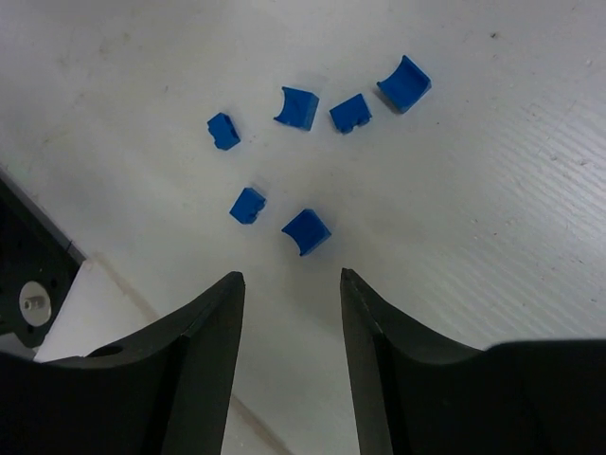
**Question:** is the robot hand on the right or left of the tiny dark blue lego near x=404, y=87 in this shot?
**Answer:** left

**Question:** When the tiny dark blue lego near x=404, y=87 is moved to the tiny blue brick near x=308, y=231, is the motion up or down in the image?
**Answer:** down

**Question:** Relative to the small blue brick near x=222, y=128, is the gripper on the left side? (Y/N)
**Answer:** N

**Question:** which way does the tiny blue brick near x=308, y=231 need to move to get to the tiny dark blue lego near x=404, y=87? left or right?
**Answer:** right

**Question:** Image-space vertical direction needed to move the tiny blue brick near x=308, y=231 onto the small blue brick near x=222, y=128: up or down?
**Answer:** up

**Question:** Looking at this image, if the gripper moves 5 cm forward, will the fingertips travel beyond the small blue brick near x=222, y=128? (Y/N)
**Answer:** N

